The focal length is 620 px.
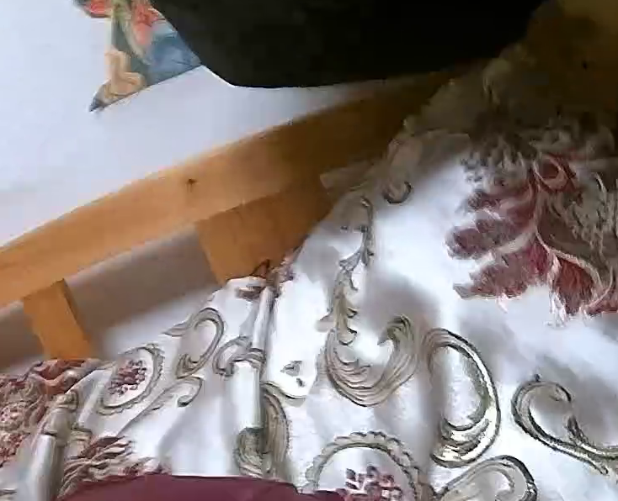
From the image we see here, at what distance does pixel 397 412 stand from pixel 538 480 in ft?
0.314

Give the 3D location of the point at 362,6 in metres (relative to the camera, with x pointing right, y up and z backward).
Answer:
(0.025, 0.121, -0.291)

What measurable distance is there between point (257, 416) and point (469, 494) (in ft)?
0.489

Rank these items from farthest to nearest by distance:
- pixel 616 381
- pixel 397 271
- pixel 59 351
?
pixel 59 351 → pixel 397 271 → pixel 616 381

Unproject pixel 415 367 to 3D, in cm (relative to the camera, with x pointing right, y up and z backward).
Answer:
(5.3, -5.8, -30.6)

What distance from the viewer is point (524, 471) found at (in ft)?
0.736

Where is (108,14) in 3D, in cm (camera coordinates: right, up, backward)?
(-20.0, 24.4, -57.9)

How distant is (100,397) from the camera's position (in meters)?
0.487

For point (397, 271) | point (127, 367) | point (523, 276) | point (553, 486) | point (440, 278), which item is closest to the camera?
point (553, 486)

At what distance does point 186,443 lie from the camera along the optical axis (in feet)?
1.154

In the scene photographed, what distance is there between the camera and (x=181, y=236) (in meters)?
0.567

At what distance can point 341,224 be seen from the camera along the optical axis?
0.458m

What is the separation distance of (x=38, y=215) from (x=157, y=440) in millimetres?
335

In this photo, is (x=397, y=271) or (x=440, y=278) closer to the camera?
(x=440, y=278)

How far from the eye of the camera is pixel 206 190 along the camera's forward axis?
54.4 cm

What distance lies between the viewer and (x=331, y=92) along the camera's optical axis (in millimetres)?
597

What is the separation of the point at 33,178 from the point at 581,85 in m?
0.515

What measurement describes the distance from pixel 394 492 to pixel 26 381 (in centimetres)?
41.3

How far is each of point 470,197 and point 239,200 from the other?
24.7cm

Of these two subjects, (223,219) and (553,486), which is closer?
(553,486)

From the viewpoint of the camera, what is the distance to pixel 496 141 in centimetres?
37.3

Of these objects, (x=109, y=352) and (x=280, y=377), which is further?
(x=109, y=352)

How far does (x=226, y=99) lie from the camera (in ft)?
1.960
